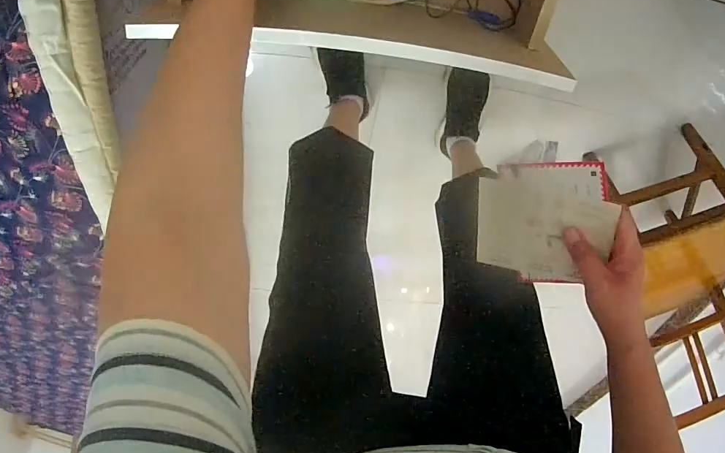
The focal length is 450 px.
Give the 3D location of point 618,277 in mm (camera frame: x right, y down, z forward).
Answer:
(214, 45, 330)

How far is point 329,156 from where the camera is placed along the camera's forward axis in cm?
67.7

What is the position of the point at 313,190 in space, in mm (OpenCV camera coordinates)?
(-70, -52, 640)

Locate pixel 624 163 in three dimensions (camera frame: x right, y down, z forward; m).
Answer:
(0.691, -0.162, 1.029)

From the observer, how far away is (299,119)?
32.54 inches

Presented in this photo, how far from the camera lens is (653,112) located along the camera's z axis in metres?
1.246

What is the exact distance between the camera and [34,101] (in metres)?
0.406

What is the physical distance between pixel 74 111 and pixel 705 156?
49.69 inches

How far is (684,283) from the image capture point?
39.65 inches

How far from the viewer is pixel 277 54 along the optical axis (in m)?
0.834

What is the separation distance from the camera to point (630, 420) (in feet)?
1.088

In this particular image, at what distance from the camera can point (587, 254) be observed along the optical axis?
0.344 m

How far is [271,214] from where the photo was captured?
841 mm
